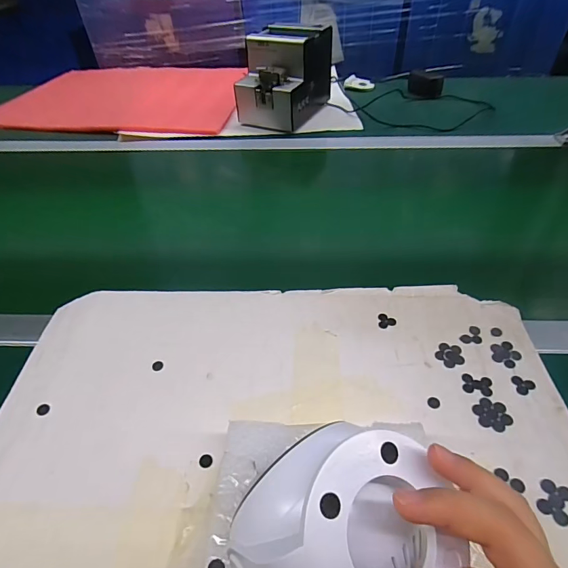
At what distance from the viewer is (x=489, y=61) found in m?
1.040

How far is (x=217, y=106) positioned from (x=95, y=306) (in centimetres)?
61.1

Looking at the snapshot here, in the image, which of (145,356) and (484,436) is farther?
(145,356)

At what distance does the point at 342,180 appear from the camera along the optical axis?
1.199 meters

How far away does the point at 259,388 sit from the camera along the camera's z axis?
1.167ft

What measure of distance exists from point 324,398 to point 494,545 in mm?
196

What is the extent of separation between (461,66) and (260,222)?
2.356ft

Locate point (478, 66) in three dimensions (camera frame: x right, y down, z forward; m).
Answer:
(0.529, -0.590, 1.050)

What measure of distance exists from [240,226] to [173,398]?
990 millimetres

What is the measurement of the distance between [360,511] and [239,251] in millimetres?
1177

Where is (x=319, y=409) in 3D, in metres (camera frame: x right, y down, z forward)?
(0.031, 0.109, 0.337)

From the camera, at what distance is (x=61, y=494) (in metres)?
0.299

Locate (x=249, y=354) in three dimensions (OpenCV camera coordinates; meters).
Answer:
(-0.035, 0.070, 0.383)

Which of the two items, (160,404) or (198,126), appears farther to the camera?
(198,126)

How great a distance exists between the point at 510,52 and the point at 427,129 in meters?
0.541

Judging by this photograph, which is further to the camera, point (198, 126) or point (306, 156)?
point (306, 156)

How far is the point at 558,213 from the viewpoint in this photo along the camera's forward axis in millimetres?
789

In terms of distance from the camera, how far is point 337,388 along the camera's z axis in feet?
1.152

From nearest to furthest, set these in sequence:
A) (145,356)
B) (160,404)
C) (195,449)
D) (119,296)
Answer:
1. (195,449)
2. (160,404)
3. (145,356)
4. (119,296)

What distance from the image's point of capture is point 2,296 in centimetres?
190.5

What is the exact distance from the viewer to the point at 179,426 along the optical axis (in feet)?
1.091

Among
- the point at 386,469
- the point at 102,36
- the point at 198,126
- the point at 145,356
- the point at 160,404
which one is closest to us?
the point at 386,469

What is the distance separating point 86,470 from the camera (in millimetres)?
313
